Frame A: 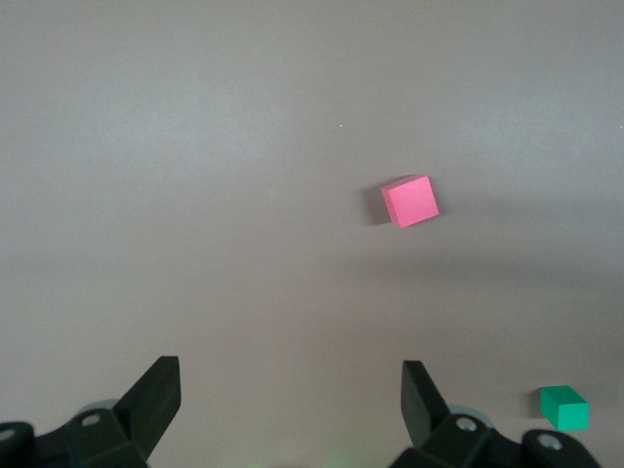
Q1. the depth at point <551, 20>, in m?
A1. 0.547 m

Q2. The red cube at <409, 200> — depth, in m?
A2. 0.540 m

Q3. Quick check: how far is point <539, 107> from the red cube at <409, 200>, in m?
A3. 0.254 m

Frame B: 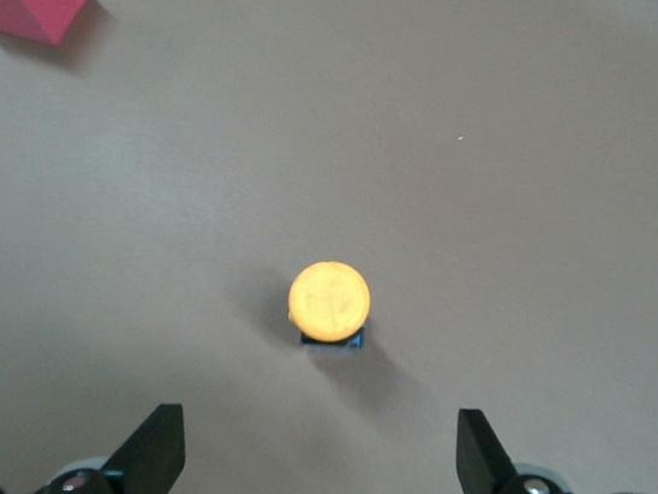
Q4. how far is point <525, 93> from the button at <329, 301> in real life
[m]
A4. 0.246 m

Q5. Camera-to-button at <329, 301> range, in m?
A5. 0.214 m

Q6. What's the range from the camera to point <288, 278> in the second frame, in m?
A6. 0.300 m

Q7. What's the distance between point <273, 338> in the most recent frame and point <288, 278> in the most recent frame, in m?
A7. 0.039 m

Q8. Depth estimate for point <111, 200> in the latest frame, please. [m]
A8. 0.323 m

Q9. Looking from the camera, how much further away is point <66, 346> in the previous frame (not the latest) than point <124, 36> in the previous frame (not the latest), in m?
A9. 0.096 m

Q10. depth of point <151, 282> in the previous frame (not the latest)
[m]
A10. 0.623 m

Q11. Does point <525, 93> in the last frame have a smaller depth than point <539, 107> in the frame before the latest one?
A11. yes

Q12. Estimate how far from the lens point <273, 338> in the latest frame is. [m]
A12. 0.286 m

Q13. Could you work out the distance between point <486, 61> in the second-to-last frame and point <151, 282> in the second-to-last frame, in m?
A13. 0.627 m

